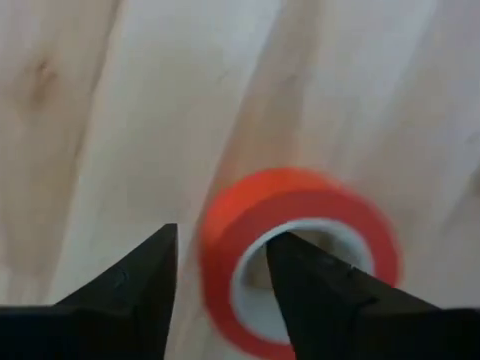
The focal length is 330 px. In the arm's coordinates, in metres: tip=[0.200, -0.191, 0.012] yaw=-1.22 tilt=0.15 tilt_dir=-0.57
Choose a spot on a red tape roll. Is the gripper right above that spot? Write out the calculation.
Red tape roll: at (303, 196)
Where the gripper would land: (223, 239)
Offset right in the picture ≈ 0.023 m
Offset up in the picture ≈ 0.016 m
Picture right, in the arm's axes = (cos(yaw), sin(yaw)) = (cos(-1.22), sin(-1.22)) = (0.344, -0.939)
Picture up, in the arm's axes = (-sin(yaw), cos(yaw)) = (0.939, 0.344)
Move = offset right * picture right + offset up * picture up = 0.023 * (0.344, -0.939) + 0.016 * (0.939, 0.344) = (0.023, -0.016) m
Goal = tip + move = (0.200, -0.191) + (0.023, -0.016) = (0.223, -0.207) m
Distance to move = sqrt(0.023^2 + (-0.016)^2) = 0.028 m
Lined up (within 0.02 m)? 0.028 >= 0.02, so no
